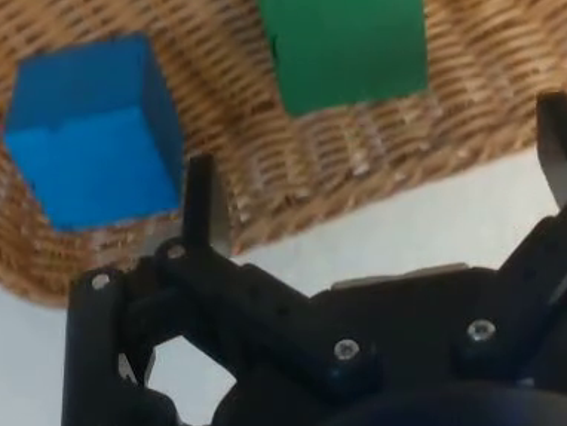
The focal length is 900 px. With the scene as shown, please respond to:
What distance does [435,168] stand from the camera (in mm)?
331

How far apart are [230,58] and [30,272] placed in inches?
4.75

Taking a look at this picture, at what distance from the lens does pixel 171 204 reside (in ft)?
1.08

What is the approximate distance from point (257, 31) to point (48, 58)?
0.08 m

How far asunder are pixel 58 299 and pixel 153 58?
0.11 meters

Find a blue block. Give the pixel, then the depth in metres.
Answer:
(98, 131), 0.306 metres

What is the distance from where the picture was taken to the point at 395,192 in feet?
1.11

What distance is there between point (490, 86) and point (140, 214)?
13.6 cm

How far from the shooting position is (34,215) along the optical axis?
377 millimetres

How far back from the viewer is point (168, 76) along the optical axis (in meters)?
0.35

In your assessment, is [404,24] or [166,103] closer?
[404,24]

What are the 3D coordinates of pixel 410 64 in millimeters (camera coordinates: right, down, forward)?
(40, -47, 291)

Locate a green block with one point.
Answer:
(340, 0)

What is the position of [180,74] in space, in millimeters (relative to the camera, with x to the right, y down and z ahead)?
(-40, -54, 355)

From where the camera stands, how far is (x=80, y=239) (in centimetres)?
38.5

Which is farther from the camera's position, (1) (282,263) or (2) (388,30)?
(1) (282,263)

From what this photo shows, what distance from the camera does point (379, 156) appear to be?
0.34 metres

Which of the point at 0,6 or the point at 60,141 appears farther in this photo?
the point at 0,6

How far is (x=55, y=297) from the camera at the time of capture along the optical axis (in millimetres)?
375
